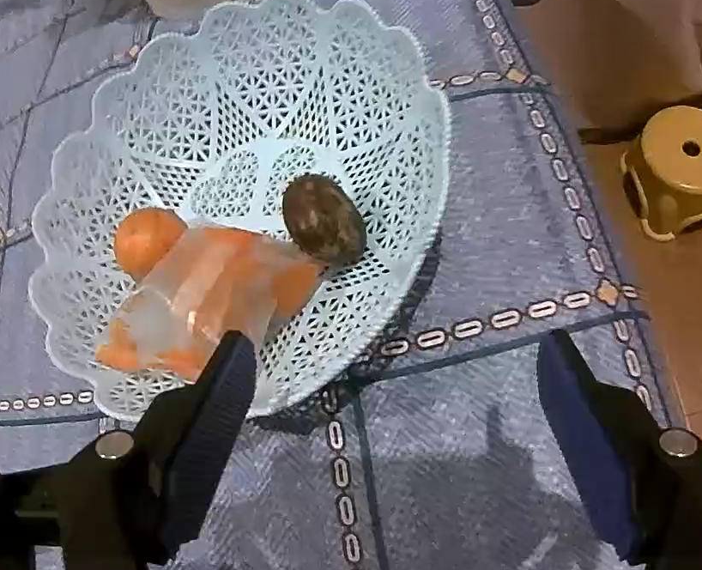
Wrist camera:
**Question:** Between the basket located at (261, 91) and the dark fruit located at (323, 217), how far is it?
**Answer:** 10.3 cm

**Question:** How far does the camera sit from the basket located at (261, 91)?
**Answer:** 27.6 cm

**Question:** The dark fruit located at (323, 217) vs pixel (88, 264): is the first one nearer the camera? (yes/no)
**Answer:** Yes

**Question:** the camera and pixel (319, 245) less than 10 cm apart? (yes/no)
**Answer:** No

